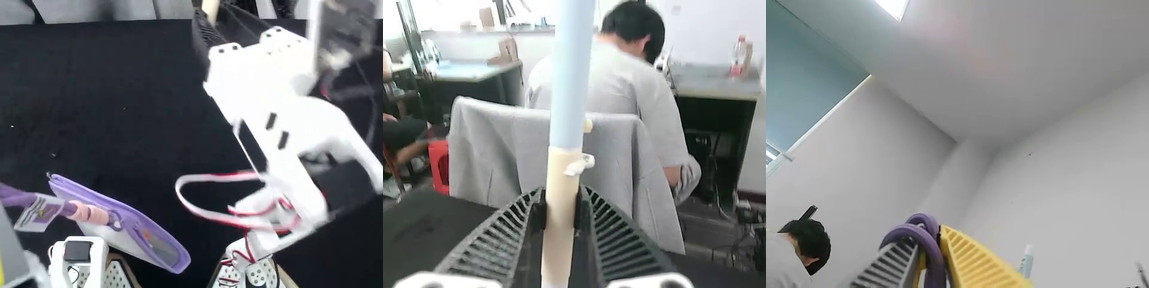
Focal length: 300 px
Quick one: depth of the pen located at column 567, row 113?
Looks like 4.4in.
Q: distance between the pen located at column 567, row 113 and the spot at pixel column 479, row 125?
About 23.7in apart.
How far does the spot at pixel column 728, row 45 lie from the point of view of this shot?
The camera is 60.8in from the spot at pixel column 728, row 45.
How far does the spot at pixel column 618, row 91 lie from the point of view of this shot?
The depth is 24.9in.
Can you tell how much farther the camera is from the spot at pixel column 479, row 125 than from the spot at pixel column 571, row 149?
Roughly 22.0in farther from the camera.
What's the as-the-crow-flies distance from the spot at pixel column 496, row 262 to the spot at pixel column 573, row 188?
1.8in or so.
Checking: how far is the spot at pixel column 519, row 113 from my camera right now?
Its depth is about 25.2in.
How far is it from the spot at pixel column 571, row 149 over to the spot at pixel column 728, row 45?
~67.6in
